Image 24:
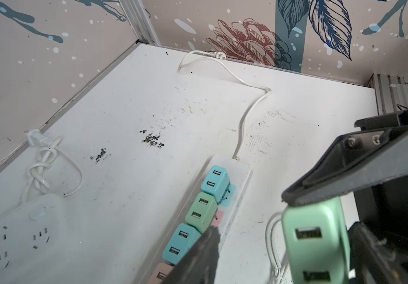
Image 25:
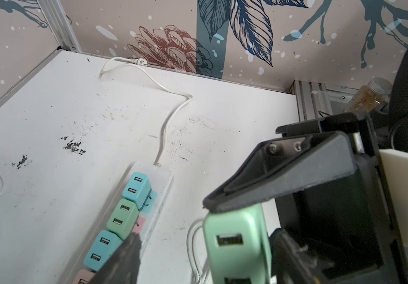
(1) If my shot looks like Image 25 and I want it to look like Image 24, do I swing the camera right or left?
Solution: left
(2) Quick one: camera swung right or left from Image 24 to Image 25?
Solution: right
